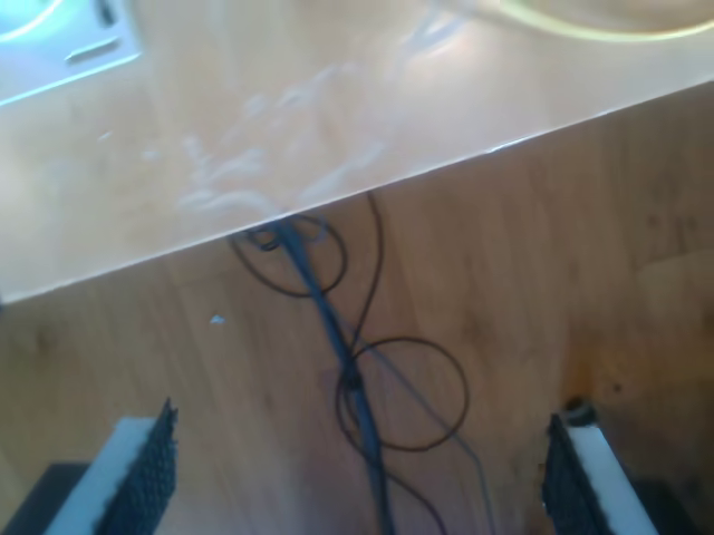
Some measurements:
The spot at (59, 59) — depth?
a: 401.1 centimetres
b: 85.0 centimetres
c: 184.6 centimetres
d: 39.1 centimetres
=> d
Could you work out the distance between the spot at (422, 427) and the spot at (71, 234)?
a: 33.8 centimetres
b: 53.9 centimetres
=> a
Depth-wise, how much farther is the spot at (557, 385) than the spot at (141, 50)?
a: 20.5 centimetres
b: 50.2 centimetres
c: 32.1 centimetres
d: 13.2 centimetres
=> a
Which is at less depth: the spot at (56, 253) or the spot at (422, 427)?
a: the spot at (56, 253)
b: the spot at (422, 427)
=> a
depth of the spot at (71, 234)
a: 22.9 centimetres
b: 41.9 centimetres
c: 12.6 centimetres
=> b
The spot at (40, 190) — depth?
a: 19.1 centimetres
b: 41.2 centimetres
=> b
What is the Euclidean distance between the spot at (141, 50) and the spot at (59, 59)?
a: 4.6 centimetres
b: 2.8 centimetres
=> a
